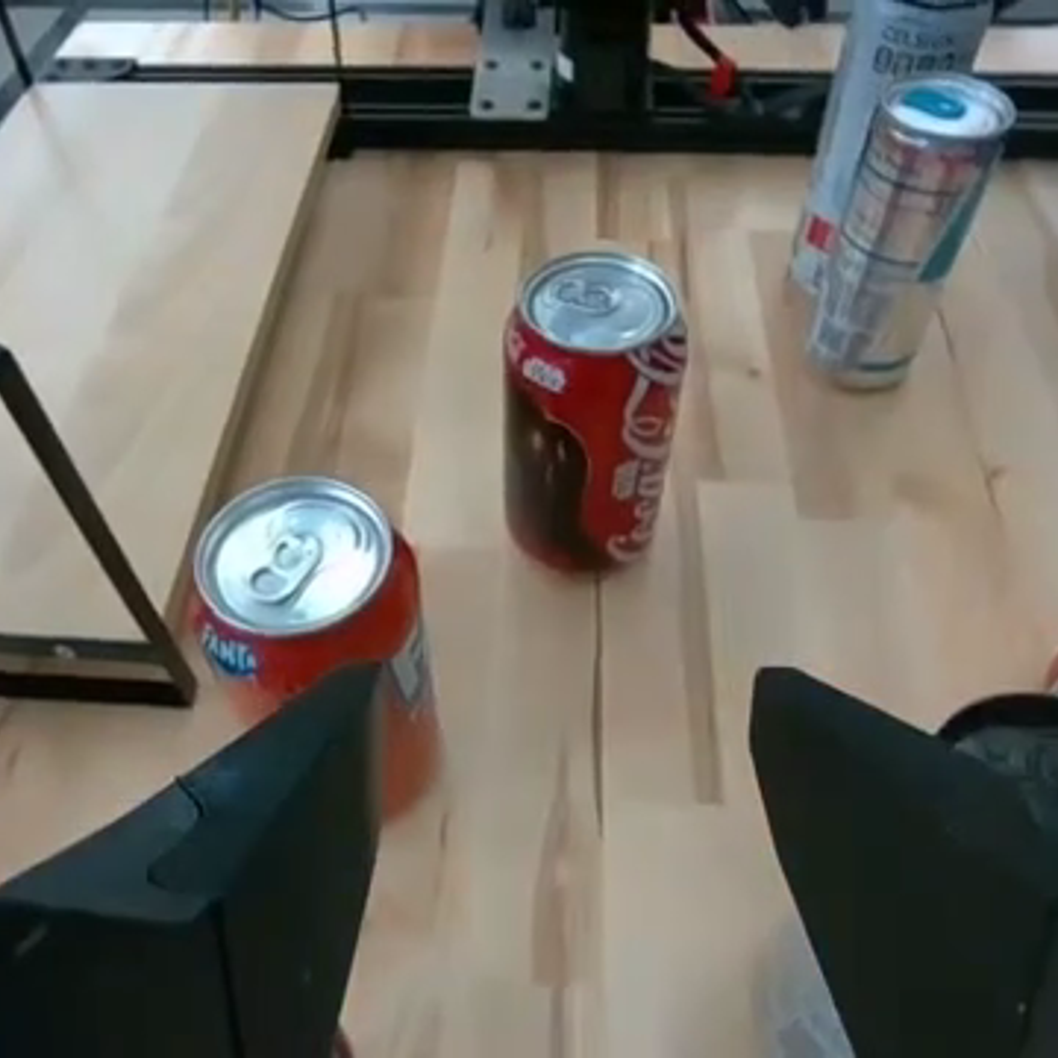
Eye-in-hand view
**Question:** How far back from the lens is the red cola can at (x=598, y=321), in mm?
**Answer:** 318 mm.

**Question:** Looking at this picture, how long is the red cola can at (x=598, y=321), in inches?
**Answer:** 4.9 in.

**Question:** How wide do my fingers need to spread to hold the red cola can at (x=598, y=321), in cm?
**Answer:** 5.9 cm.

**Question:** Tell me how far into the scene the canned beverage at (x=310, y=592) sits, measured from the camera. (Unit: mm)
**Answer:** 254 mm.

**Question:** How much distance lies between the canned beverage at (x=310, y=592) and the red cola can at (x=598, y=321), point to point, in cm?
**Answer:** 13.7 cm.

